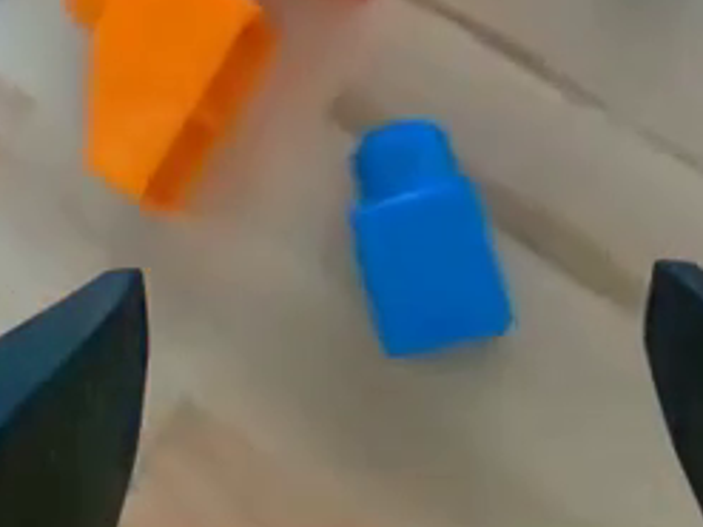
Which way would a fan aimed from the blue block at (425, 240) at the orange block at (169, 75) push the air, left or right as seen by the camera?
left
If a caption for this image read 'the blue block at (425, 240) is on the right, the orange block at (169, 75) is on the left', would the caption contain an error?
no
